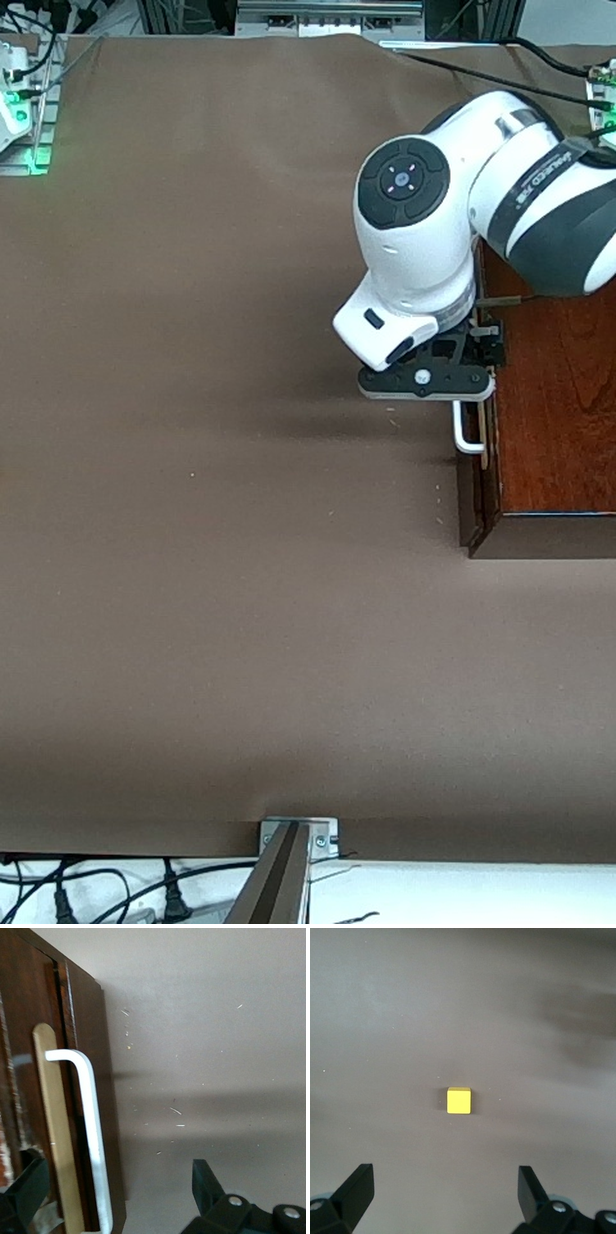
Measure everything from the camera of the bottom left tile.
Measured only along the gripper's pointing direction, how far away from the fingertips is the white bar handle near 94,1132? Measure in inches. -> 0.9 inches or so.
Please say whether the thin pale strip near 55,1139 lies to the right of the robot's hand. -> no
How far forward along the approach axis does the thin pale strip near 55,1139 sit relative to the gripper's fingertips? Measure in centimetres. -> Something like 1.3 centimetres.
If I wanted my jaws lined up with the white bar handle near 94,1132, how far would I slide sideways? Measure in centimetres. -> From here, 1.2 centimetres left.
